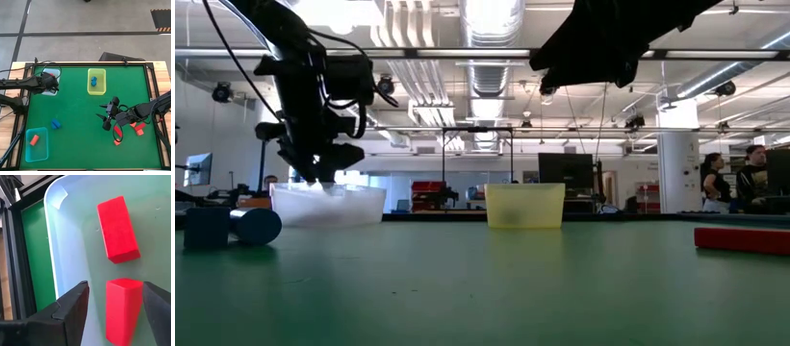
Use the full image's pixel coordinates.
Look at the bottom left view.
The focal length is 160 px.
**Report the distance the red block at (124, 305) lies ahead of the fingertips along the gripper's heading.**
That'd be 0.020 m.

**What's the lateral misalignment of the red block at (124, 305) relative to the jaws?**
Looks like 0.010 m to the right.

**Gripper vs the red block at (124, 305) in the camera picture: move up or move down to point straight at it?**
Down.

